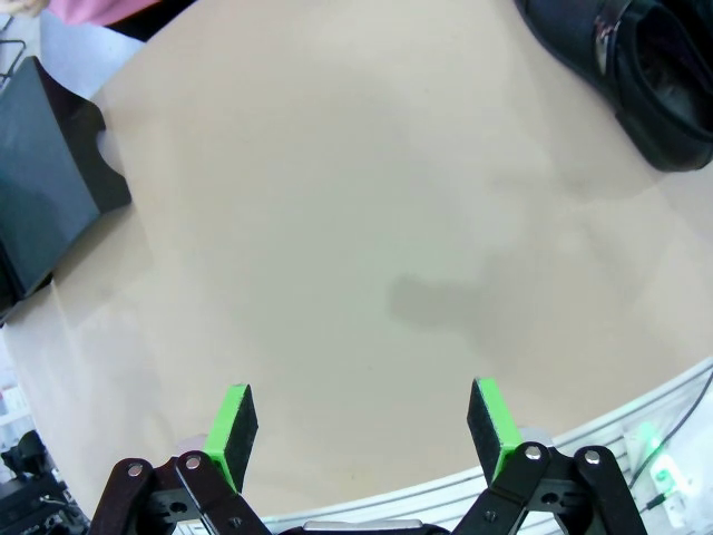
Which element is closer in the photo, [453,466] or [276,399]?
[453,466]

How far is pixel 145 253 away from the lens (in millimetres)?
426

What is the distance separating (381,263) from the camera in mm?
356

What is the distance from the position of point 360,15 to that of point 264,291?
0.948 feet

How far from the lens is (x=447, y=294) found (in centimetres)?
34.4

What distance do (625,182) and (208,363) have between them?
17.78 inches

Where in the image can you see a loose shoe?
[624, 67]

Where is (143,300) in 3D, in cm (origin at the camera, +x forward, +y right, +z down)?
(43.4, -25.3, 2.9)

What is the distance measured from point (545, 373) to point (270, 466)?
11.97 inches

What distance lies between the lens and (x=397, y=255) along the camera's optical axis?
352 millimetres

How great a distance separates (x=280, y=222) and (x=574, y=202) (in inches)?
10.54

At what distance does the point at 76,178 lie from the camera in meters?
0.359

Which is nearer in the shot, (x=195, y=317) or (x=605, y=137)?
(x=605, y=137)

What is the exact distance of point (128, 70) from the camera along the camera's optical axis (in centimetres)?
41.5

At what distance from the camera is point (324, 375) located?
381 millimetres

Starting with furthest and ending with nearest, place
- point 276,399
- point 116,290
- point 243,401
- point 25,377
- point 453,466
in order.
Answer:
point 25,377 → point 116,290 → point 276,399 → point 453,466 → point 243,401

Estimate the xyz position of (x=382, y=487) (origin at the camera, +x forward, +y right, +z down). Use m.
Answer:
(0.378, 0.027, 0.218)

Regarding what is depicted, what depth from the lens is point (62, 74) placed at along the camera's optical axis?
1.622 metres
